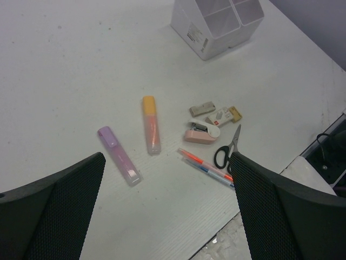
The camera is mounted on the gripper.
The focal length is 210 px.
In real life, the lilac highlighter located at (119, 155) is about 11.8 centimeters long.
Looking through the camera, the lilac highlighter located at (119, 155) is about 36.6 centimeters away.
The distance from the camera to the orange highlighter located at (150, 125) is 40.0 centimeters.
